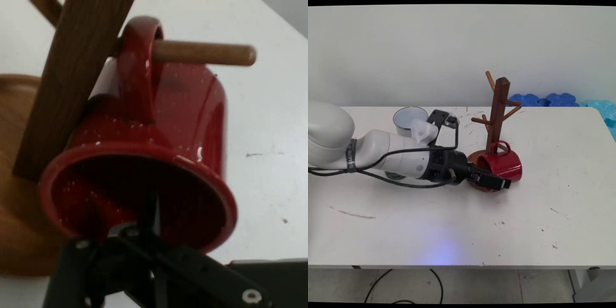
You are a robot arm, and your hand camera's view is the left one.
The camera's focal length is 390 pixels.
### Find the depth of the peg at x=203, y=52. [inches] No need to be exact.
6 inches

